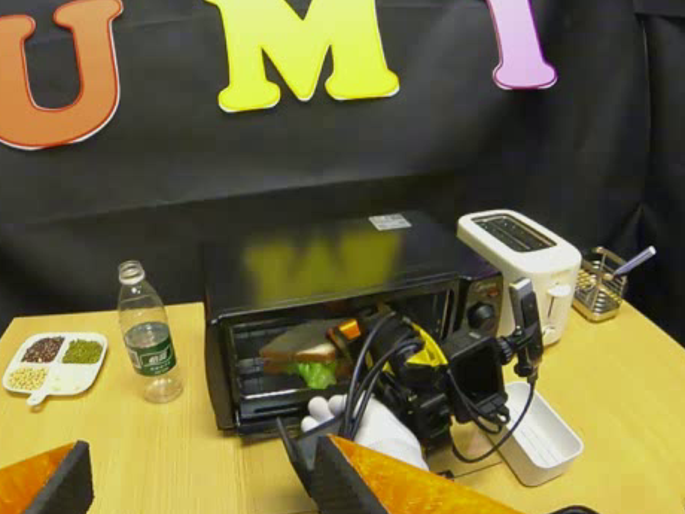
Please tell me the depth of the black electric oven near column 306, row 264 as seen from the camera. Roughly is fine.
53 cm.
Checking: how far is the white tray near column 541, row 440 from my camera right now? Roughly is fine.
Roughly 47 cm from the viewpoint.
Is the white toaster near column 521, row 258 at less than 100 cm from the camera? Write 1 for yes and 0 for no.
1
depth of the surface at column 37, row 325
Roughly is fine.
It's 69 cm away.
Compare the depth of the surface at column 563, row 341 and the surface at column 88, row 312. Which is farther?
The surface at column 88, row 312 is deeper.
